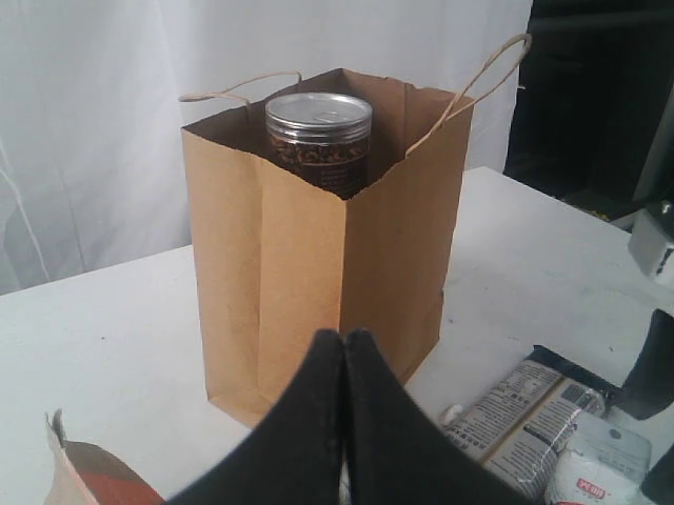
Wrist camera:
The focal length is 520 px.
Could you figure out which of the orange-brown pouch at pixel (91, 478) and the brown paper bag at pixel (316, 253) is farther away? -> The brown paper bag.
How far off is the silvery lid at pixel (318, 138) from whoever took this picture? -> 33.5 cm.
I'd like to know which is nearer the camera: the surface at (591, 309) or the surface at (613, 202). -> The surface at (591, 309).
Depth to the surface at (576, 71), please. -> 239.9 cm.
Between the orange-brown pouch at pixel (91, 478) and the surface at (591, 309), how far is it? -> 57.0 cm.
What's the z-distance of the surface at (613, 80) from the camera? -> 231.2 cm.
